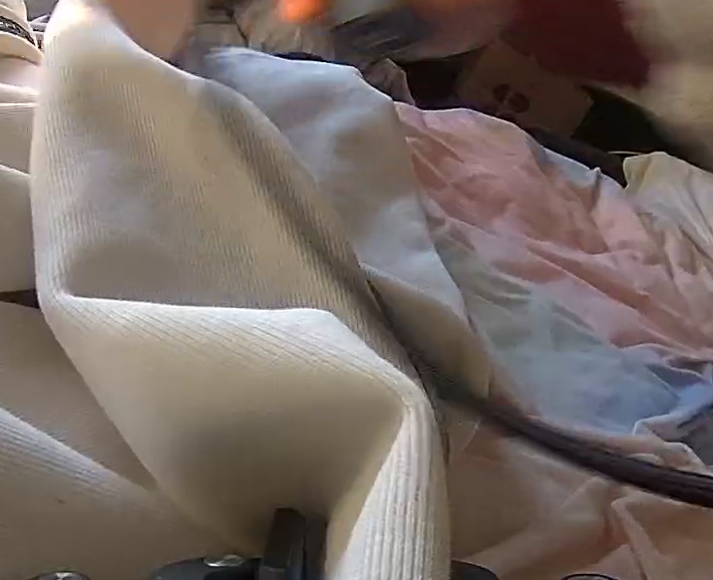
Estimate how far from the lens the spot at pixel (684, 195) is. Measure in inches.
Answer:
38.0
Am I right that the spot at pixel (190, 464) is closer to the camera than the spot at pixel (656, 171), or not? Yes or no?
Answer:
Yes
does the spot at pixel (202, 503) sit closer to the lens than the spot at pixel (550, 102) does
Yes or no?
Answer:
Yes
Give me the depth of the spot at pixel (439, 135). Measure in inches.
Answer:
25.5
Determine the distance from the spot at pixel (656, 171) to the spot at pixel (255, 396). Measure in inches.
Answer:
41.9
